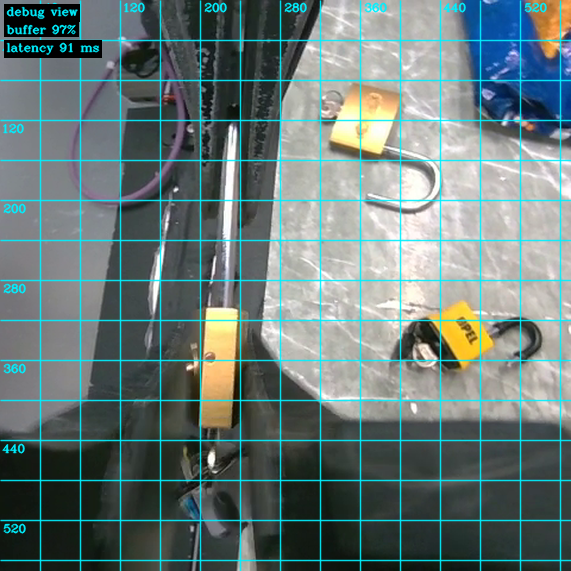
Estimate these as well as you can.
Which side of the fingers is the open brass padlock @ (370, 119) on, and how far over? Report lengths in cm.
Right 13.5 centimeters
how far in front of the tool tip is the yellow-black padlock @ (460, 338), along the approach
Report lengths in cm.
12.1 centimeters
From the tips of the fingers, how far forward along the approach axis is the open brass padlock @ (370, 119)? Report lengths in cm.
32.0 centimeters
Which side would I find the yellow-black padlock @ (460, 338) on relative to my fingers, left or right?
Right
